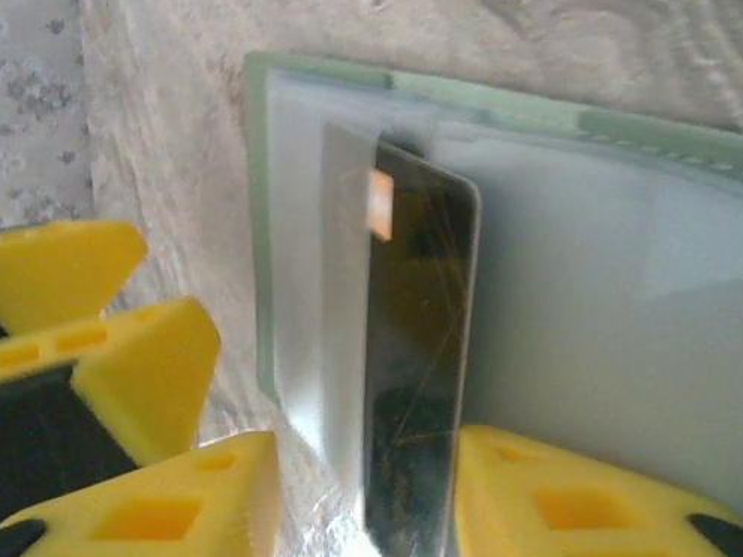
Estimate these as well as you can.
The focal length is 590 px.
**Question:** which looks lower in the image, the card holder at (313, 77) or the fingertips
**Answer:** The fingertips.

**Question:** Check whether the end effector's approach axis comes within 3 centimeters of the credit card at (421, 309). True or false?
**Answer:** True.

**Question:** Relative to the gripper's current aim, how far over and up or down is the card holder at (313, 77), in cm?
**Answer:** 1.2 centimeters to the left, 4.6 centimeters up.

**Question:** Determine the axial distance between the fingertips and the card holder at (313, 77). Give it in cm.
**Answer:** ~7.5 centimeters.

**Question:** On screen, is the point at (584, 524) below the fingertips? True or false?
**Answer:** True.

